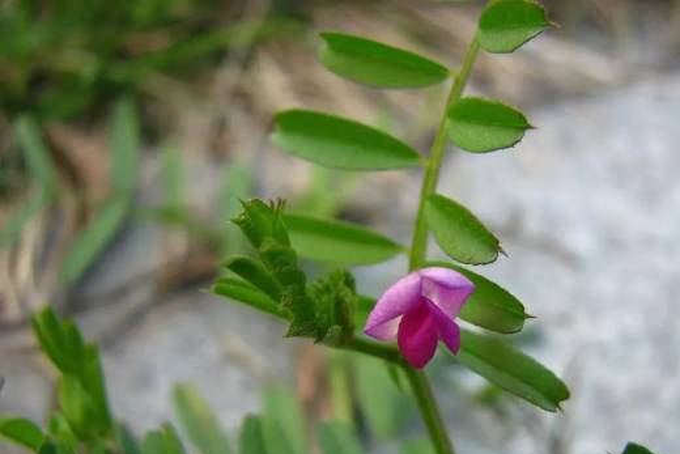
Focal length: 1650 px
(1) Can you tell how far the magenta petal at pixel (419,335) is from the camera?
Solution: Approximately 192 millimeters.
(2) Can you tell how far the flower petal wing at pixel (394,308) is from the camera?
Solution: Approximately 190 millimeters.
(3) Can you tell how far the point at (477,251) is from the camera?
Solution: Approximately 200 millimeters.
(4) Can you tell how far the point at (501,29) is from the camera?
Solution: Approximately 203 millimeters.
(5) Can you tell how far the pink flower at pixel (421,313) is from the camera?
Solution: Approximately 193 millimeters.
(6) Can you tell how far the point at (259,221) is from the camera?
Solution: Approximately 188 millimeters.
